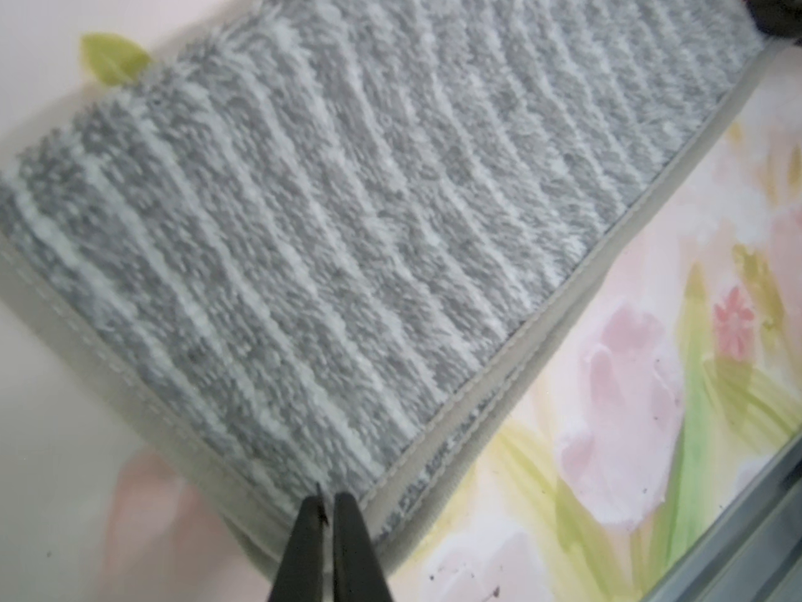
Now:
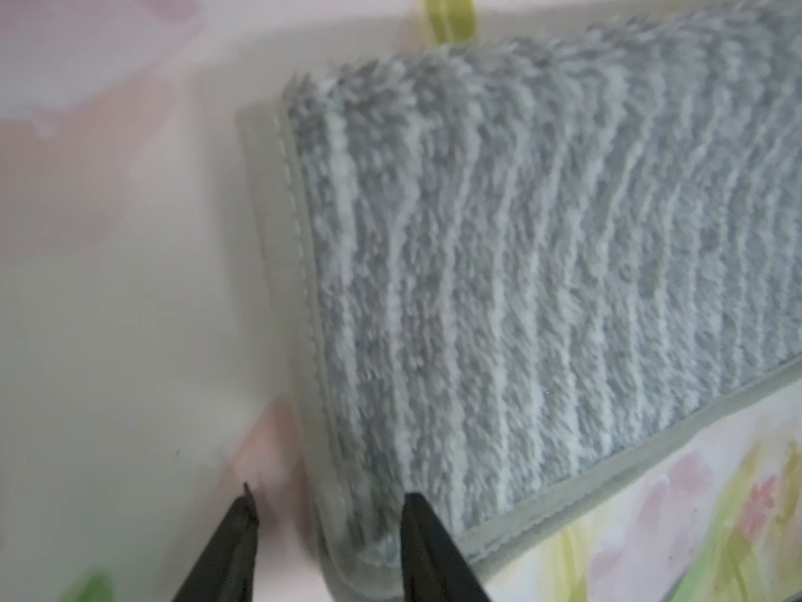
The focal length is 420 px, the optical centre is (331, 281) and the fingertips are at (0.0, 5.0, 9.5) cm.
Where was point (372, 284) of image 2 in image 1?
[161, 305]
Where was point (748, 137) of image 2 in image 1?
[476, 1]
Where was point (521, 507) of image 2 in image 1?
[438, 422]
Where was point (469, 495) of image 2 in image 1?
[366, 437]
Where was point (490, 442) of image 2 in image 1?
[355, 382]
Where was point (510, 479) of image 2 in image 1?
[404, 404]
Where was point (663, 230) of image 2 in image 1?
[447, 118]
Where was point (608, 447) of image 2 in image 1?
[501, 329]
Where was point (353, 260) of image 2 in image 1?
[122, 293]
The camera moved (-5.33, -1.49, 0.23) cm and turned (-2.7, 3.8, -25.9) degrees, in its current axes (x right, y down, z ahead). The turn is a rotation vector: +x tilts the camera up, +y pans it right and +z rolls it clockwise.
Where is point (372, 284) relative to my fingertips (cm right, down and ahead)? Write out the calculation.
In image 1: (161, 305)
Lens distortion: small
With the camera's turn undone = (161, 305) rotated by (2.7, -3.8, 25.9) degrees = (139, 201)
Parallax in x = 139 - 372 = -233 px
Pixels from centre = 139 - 331 = -192 px
Depth = (focal length · move right - pixels from centre · move ahead) / parallax = (420 · (-5.33) - (-192) · 0.23) / (-233) = (-2238.6 - (-44.16)) / (-233) = -2194.44 / (-233) = 9.4 cm
Right of the camera = (x - centre x) · depth / focal length = (372 - 331) · 9.4 / 420 = 0.9 cm
Down from the camera = (y - centre y) · depth / focal length = (284 - 281) · 9.4 / 420 = 0.1 cm
Offset = (right, down, depth) - fingertips = (0.9, 0.1, 9.4) - (0.0, 5.0, 9.5) = (0.9, -4.9, -0.1) cm
Between the fingers? no
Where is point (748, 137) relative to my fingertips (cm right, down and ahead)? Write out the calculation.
In image 1: (476, 1)
Lens distortion: small
With the camera's turn undone = (476, 1) rotated by (2.7, -3.8, 25.9) degrees = (561, 68)
Parallax in x = 561 - 748 = -187 px
Pixels from centre = 561 - 331 = 230 px
Depth = (focal length · move right - pixels from centre · move ahead) / parallax = (420 · (-5.33) - 230 · 0.23) / (-187) = (-2238.6 - 52.9) / (-187) = -2291.5 / (-187) = 12.3 cm
Right of the camera ≈ 12.3 cm
Down from the camera ≈ -3.9 cm
Offset = (right, down, depth) - fingertips = (12.3, -3.9, 12.3) - (0.0, 5.0, 9.5) = (12.3, -8.9, 2.8) cm
Between the fingers? no
